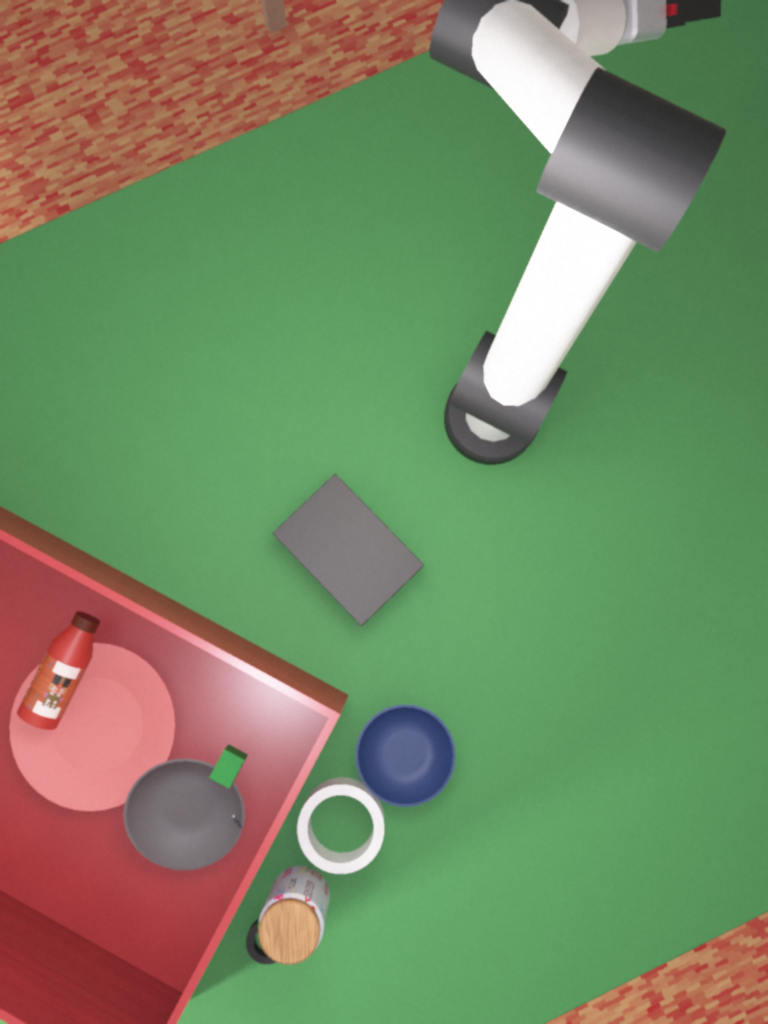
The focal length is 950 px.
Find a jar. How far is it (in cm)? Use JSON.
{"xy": [294, 915], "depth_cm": 98.9}
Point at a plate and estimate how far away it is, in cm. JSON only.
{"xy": [98, 733], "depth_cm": 113.5}
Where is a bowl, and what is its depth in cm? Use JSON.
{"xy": [405, 755], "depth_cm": 113.4}
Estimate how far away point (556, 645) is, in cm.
115.2
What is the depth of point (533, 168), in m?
1.22
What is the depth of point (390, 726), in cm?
113.6
